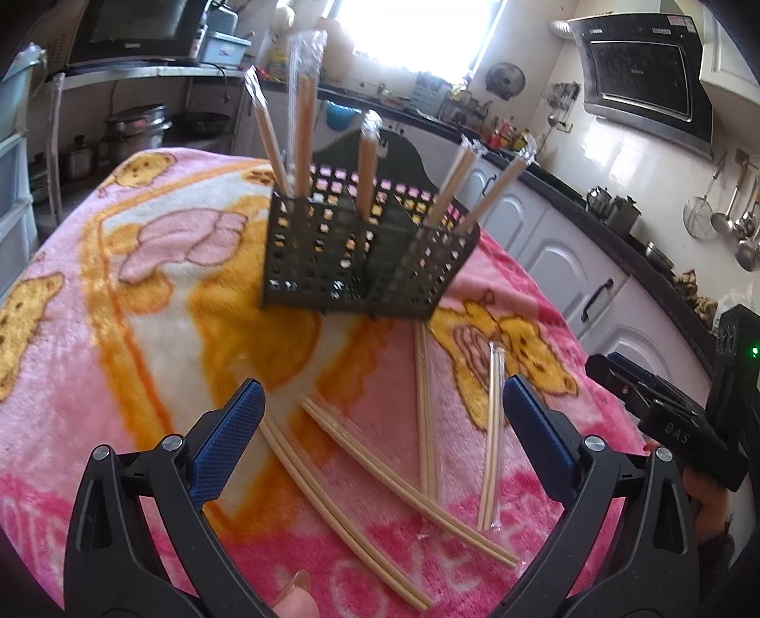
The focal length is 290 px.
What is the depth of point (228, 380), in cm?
18.2
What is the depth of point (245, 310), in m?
0.23
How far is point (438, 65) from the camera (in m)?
1.52
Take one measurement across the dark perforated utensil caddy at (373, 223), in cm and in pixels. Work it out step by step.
Physical size ≈ 14.6 cm
Opposite edges: (366, 313), (379, 160)
Size in pixels = √((379 − 366)² + (313 − 160)²) = 154 px
